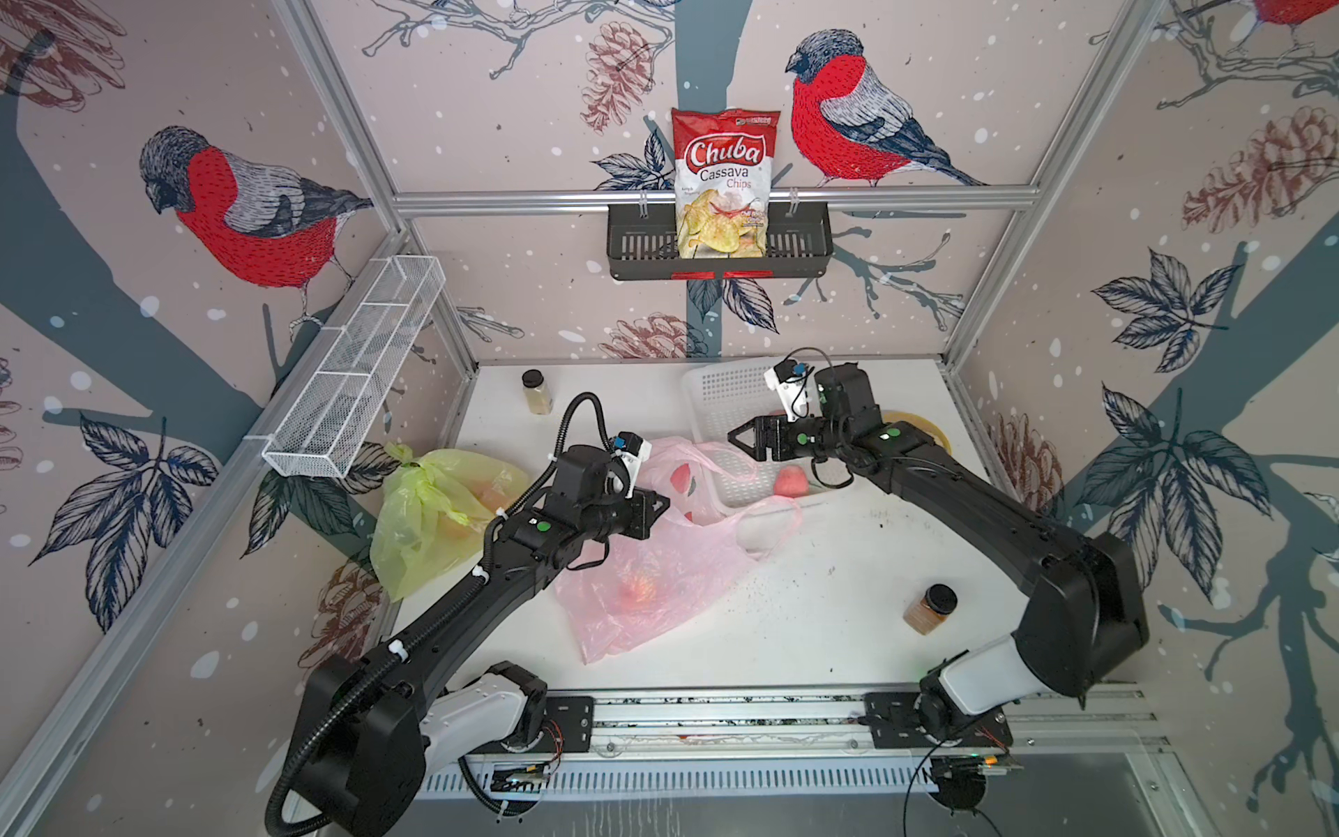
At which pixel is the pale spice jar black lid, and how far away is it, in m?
(533, 379), 1.068 m
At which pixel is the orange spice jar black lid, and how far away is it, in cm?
(941, 600), 75.7 cm
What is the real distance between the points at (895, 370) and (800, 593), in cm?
61.9
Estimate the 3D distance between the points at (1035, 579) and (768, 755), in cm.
49.1
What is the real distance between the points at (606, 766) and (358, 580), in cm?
51.7
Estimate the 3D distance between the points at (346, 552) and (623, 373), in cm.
66.4
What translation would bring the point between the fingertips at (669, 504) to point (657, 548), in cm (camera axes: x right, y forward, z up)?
-1.9, 2.0, -7.6
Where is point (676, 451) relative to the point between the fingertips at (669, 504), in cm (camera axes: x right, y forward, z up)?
1.1, 6.5, 7.8
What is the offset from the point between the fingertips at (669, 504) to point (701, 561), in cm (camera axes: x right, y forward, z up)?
5.3, 1.8, -9.7
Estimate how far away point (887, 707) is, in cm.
75.3
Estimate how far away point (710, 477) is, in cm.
90.4
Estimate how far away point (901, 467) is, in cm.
58.1
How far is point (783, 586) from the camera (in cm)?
88.1
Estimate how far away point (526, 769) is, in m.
0.719
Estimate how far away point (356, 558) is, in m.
0.858
